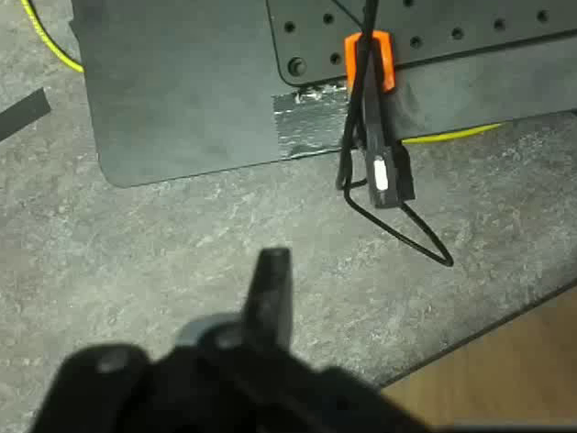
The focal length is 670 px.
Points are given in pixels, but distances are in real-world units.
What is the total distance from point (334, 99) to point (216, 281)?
951 mm

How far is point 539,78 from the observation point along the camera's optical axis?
411 millimetres

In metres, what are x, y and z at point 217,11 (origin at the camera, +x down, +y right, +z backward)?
(-0.141, -0.048, -0.459)

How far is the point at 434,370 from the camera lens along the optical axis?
1087 mm

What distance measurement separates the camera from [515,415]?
73.4 cm

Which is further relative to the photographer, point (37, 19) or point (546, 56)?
point (37, 19)

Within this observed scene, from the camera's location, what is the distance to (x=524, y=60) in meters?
0.412

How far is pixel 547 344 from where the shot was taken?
0.885 m

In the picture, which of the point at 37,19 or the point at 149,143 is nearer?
the point at 149,143

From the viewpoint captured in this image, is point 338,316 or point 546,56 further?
point 338,316

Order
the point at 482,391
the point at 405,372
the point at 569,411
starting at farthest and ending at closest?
1. the point at 405,372
2. the point at 482,391
3. the point at 569,411

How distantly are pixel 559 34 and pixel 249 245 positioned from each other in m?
0.969

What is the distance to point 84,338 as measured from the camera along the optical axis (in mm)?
1447

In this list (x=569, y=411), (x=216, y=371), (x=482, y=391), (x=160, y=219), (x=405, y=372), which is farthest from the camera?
(x=160, y=219)

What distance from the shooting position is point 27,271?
57.97 inches

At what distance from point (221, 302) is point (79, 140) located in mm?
445

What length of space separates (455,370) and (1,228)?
99.9 cm

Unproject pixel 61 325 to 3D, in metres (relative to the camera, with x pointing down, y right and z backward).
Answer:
(0.226, -0.472, -1.460)

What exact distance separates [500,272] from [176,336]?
650mm

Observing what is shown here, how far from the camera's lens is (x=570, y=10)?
0.396 meters

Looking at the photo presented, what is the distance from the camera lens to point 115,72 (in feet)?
1.577

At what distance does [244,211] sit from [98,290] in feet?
1.178

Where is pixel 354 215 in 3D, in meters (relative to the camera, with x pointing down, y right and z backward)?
(-0.003, 0.126, -1.266)
